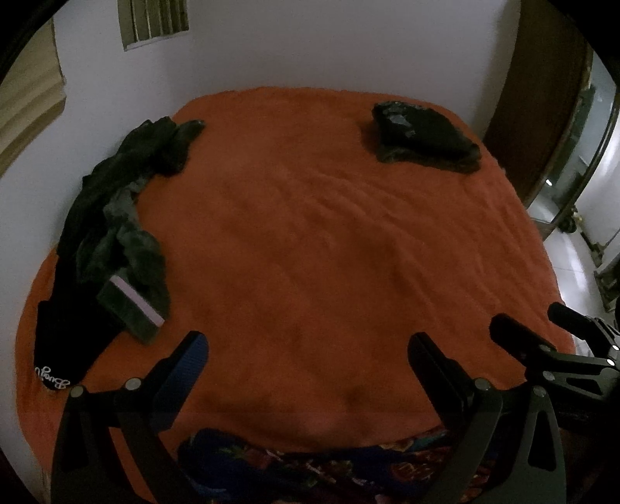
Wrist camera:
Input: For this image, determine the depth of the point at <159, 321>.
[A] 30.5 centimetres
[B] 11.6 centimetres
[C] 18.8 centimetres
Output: A
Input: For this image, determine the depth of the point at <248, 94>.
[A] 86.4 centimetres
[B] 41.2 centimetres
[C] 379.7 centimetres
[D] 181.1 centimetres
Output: A
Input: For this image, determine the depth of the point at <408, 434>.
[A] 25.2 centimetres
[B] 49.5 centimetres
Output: A
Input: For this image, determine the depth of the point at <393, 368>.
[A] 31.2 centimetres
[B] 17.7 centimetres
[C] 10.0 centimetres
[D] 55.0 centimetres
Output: A
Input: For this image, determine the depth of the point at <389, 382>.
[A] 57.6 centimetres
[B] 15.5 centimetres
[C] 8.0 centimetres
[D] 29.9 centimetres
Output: D
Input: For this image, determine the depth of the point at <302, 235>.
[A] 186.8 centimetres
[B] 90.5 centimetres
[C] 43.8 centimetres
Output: C
